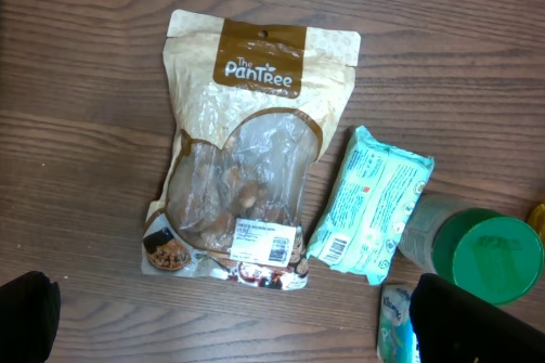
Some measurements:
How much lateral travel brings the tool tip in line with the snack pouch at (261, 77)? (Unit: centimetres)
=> 3.0 cm to the right
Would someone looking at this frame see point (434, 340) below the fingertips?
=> yes
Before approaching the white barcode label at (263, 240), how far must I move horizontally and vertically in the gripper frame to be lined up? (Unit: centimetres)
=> 3.3 cm to the right, 10.5 cm down
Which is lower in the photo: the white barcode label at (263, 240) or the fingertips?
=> the fingertips
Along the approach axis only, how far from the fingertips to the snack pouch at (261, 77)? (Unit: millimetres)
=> 208 mm
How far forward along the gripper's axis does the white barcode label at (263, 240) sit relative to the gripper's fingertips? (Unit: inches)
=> 6.3 in
